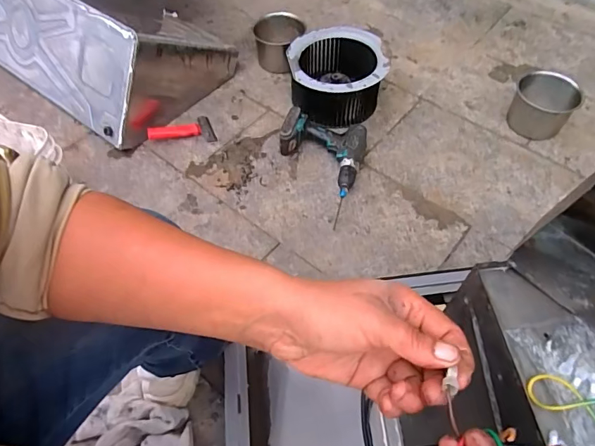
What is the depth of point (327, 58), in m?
1.059
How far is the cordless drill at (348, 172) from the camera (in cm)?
102.7
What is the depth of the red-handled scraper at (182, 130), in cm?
109.5
